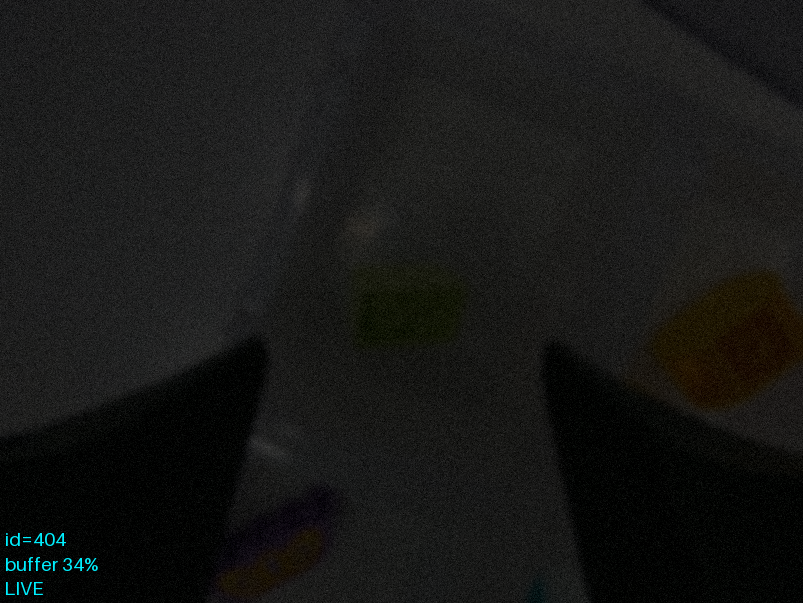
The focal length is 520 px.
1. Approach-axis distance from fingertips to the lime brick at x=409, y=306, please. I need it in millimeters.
45 millimetres
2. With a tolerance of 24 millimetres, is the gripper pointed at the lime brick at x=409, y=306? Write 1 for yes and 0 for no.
0
